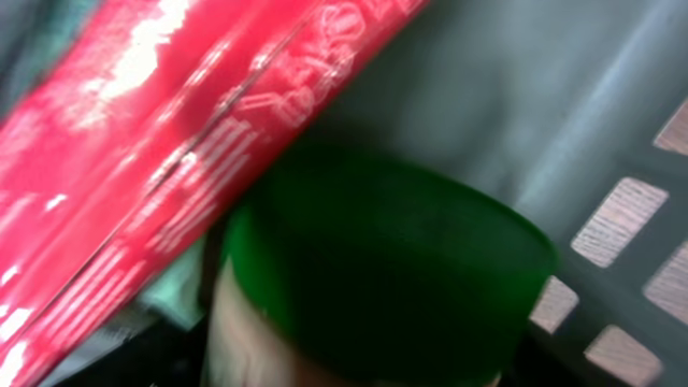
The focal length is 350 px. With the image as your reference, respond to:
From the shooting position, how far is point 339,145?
11.8 cm

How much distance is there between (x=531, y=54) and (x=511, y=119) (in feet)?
0.071

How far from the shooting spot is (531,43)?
0.113 m

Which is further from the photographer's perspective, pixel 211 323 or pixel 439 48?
pixel 439 48

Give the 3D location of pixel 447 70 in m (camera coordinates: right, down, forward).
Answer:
(0.033, -0.040, 0.113)

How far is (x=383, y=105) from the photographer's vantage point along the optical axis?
114 millimetres

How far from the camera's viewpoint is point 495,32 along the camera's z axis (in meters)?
0.111

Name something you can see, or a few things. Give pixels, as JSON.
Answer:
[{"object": "red packet", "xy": [161, 161]}]

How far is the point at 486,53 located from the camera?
112 millimetres

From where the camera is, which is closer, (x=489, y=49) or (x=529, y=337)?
(x=529, y=337)

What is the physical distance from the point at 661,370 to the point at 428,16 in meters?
0.249

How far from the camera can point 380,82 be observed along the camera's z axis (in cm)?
11.1

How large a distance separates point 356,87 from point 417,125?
0.024m

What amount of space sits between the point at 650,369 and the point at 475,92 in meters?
0.213

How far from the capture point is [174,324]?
80mm

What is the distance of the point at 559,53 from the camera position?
0.116 metres

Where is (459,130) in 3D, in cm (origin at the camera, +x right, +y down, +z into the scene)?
(3.9, -2.2, 12.0)
